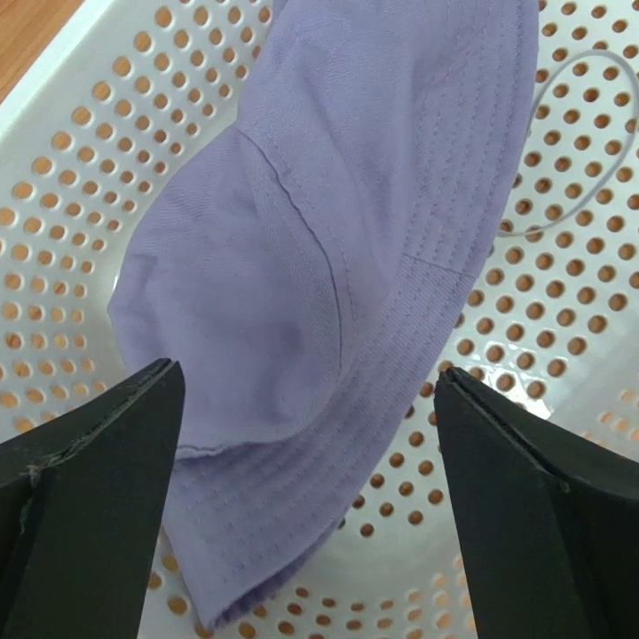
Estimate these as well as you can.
Operator: lateral offset of the crumpled lavender fabric bucket hat at (x=335, y=267) from the gripper fingers (mm)?
Robot: 9 mm right
Operator: How far must you still advance to be level with the crumpled lavender fabric bucket hat at (x=335, y=267)?
[A] 43 mm
[B] 21 mm
Robot: A
